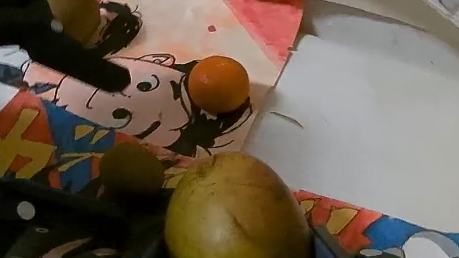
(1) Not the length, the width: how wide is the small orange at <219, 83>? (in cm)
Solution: approx. 3.5 cm
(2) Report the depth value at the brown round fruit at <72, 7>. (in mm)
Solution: approx. 258 mm
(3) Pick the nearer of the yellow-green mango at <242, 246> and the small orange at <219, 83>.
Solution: the yellow-green mango
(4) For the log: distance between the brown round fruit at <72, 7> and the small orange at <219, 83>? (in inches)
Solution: approx. 4.7 in
